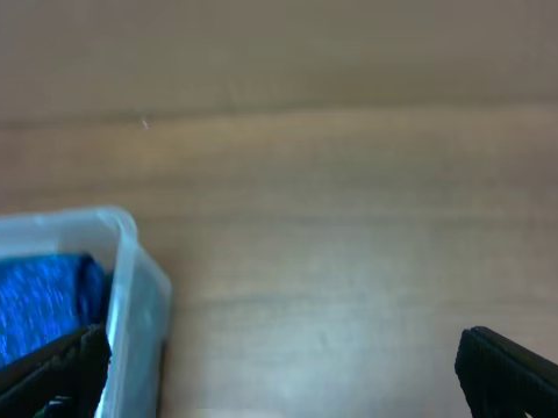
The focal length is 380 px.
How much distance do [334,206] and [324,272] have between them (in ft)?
0.271

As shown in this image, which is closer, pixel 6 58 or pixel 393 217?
pixel 393 217

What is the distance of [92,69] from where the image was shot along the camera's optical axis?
1.619 feet

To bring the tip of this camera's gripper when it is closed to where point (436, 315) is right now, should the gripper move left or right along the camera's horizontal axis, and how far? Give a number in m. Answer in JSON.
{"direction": "right", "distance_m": 0.160}

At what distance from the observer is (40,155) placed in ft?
1.820

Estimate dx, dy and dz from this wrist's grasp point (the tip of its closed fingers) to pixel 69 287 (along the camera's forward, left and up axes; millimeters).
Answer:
(212, 171, -29)

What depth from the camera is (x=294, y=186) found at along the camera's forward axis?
0.471 meters

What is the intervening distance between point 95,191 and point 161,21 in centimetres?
23.5

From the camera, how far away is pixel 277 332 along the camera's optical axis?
39.5 cm

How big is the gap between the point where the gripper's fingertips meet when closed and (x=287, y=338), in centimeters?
31.2

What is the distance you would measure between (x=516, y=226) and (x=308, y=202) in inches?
9.16

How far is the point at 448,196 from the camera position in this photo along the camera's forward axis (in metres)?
0.437

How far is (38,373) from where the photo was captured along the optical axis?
0.069 meters

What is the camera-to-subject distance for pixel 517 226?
0.410m

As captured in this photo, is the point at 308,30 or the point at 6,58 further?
the point at 6,58

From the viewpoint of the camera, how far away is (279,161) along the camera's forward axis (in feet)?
1.608

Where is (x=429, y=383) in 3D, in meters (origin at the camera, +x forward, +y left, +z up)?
(0.355, -0.143, -0.166)

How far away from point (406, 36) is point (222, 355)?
0.408 m

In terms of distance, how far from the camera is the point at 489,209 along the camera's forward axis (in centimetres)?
42.3

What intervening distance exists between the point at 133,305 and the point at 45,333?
0.068 meters

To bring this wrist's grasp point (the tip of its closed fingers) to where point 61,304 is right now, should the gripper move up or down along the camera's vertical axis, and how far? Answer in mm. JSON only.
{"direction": "down", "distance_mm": 43}

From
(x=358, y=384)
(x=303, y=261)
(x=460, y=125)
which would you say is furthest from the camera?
(x=460, y=125)

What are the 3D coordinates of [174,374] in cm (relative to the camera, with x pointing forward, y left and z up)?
(38.9, 10.7, -17.1)

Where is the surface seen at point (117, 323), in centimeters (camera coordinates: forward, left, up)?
(28.4, 12.1, -8.6)

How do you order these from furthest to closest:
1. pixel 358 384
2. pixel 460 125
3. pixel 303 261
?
pixel 460 125 → pixel 303 261 → pixel 358 384

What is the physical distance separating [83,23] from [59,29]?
0.032 meters
